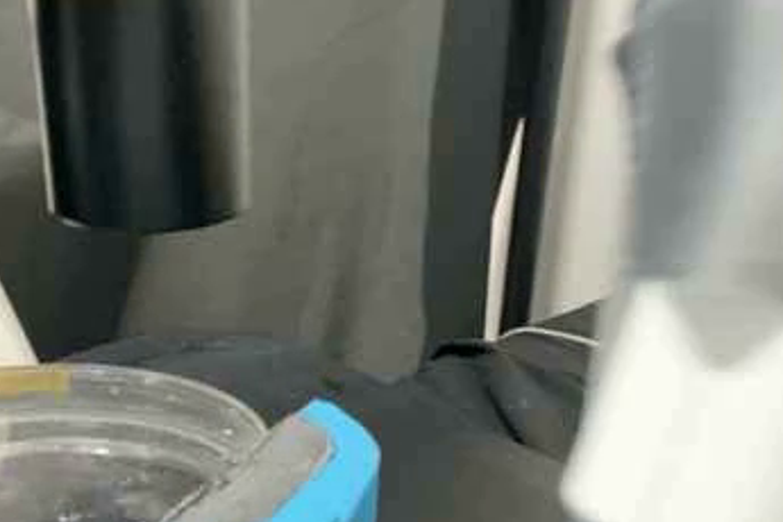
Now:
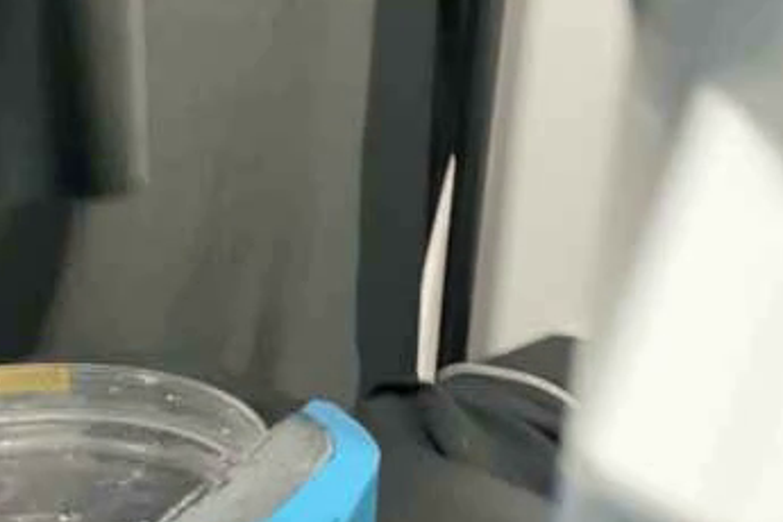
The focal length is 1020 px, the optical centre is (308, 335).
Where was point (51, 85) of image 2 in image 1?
[175, 134]
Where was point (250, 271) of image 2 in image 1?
[323, 235]
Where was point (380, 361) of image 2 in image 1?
[445, 325]
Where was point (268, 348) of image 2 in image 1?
[339, 309]
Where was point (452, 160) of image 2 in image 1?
[523, 127]
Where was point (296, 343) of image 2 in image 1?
[365, 305]
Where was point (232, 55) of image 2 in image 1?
[309, 27]
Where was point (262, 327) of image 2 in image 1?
[333, 290]
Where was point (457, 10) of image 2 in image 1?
out of view
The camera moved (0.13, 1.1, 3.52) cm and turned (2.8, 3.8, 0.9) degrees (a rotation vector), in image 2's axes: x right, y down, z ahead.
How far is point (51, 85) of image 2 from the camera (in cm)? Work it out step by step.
Match in image 1: (175, 134)
Lens distortion: small
With the camera's turn undone = (175, 134) rotated by (-2.8, -3.8, -0.9) degrees = (104, 186)
Disparity in y = 186 - 85 = 101 px
Pixels from centre = 186 - 335 = -149 px
Depth = (focal length * move down - pixels from centre * move ahead) / disparity = (1020 * 1.1 - (-149) * 3.52) / 101 = (1122 - (-524.48)) / 101 = 1646.48 / 101 = 16.3 cm
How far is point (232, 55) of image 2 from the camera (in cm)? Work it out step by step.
Match in image 1: (309, 27)
Lens distortion: small
With the camera's turn undone = (309, 27) rotated by (-2.8, -3.8, -0.9) degrees = (237, 81)
Disparity in y = 81 - 55 = 26 px
Pixels from centre = 81 - 335 = -254 px
Depth = (focal length * move down - pixels from centre * move ahead) / disparity = (1020 * 1.1 - (-254) * 3.52) / 26 = (1122 - (-894.08)) / 26 = 2016.08 / 26 = 77.5 cm
